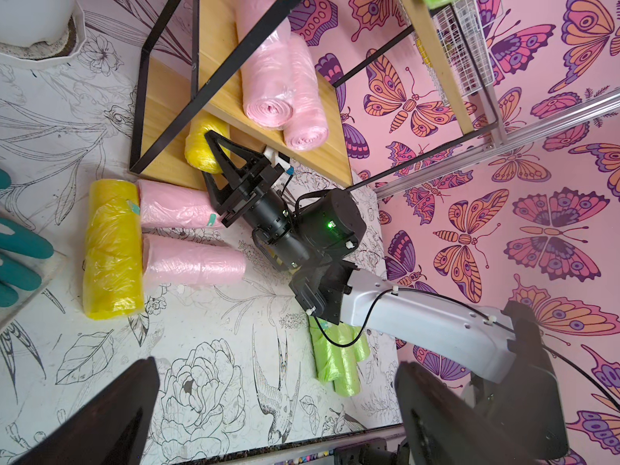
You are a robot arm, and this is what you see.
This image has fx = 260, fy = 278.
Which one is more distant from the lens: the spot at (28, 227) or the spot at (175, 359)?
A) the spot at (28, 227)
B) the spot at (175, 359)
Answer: B) the spot at (175, 359)
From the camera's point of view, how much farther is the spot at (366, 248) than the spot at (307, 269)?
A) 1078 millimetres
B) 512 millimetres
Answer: B) 512 millimetres
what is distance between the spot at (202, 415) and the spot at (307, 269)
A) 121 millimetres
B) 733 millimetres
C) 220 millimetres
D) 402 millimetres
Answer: C) 220 millimetres
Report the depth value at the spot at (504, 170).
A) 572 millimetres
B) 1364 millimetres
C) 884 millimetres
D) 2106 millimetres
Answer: C) 884 millimetres
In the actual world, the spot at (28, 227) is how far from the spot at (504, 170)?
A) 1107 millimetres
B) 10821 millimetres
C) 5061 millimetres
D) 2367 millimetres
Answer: A) 1107 millimetres
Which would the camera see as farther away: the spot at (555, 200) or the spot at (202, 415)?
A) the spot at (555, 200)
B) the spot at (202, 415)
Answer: A) the spot at (555, 200)
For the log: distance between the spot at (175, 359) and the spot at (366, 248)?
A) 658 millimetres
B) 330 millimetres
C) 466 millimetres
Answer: A) 658 millimetres
